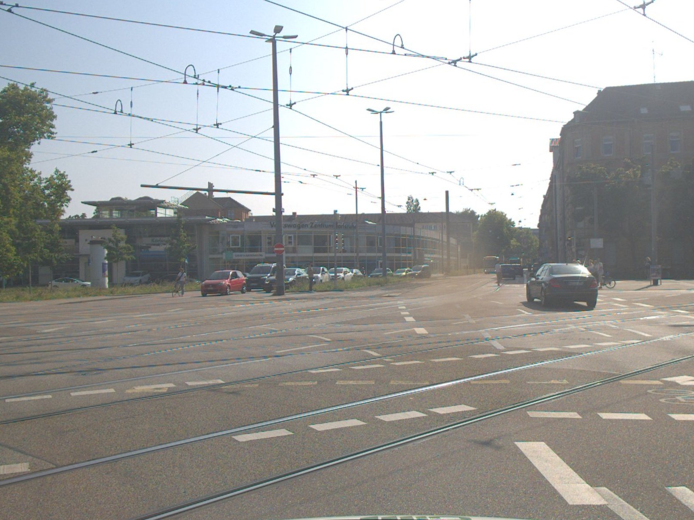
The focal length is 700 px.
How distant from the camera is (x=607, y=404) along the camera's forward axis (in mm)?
7168

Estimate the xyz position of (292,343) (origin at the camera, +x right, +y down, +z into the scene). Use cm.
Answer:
(-109, 159, 1400)

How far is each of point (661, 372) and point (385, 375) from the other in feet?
12.2

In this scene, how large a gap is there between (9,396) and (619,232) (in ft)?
232

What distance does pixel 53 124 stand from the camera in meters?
61.7

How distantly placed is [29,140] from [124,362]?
54.1m

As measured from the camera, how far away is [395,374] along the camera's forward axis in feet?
31.3

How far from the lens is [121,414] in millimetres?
7413

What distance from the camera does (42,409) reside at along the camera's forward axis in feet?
25.5

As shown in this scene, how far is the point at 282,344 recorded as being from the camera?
45.9 feet

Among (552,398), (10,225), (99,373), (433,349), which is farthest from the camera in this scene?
(10,225)

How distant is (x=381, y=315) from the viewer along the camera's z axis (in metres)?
21.9

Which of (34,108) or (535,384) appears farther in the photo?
(34,108)

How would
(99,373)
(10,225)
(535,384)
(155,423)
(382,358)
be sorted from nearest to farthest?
(155,423)
(535,384)
(99,373)
(382,358)
(10,225)

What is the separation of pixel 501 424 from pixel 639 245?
7078cm

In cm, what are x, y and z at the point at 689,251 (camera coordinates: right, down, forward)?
(3506, -79, 7010)

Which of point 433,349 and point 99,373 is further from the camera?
point 433,349

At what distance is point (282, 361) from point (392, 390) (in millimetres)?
3447

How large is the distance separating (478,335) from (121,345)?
24.0 feet

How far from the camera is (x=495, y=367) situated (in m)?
10.0

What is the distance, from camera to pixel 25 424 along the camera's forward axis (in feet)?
23.5

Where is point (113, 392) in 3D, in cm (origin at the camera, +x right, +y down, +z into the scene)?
(-288, 156, 882)

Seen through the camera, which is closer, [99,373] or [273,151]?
[99,373]
